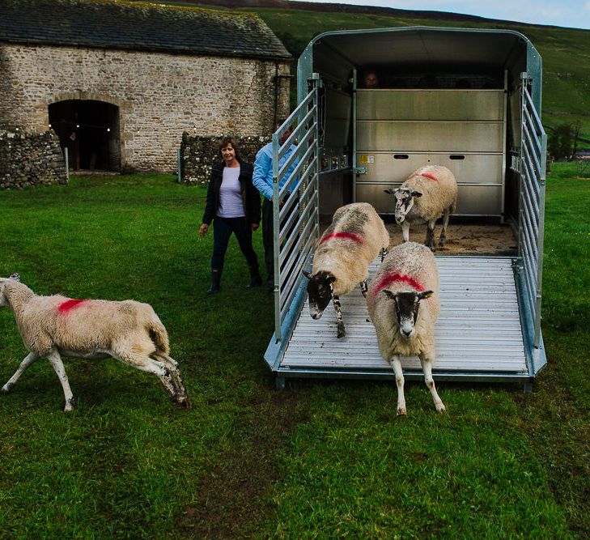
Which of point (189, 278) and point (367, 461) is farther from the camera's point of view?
point (189, 278)

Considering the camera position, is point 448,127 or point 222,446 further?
point 448,127

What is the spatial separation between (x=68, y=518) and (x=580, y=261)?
9.26 metres

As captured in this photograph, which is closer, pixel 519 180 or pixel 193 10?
pixel 519 180

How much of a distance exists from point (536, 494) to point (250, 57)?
2772 cm

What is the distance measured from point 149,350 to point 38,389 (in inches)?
55.1

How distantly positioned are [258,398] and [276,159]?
7.10 ft

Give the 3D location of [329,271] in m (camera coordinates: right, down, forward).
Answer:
(0.34, 0.02, 7.06)

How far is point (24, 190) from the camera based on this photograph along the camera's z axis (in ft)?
69.9

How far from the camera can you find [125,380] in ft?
22.2

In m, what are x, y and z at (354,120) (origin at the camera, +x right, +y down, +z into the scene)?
(0.91, -2.28, 10.93)

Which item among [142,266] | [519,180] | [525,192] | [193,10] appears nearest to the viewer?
[525,192]

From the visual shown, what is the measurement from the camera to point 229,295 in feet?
32.7

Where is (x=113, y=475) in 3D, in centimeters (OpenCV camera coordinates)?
(-126, 143, 498)

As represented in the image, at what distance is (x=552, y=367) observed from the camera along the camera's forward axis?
715 centimetres

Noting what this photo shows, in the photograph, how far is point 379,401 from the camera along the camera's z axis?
6223 millimetres

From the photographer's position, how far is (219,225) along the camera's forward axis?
9.67m

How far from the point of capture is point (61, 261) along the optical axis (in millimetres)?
11562

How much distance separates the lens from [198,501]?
184 inches

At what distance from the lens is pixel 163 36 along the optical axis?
29.5m

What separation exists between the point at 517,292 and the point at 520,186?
1.30 metres

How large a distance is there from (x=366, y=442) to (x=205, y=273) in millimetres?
6239

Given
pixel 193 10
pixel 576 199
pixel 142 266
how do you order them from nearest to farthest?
1. pixel 142 266
2. pixel 576 199
3. pixel 193 10
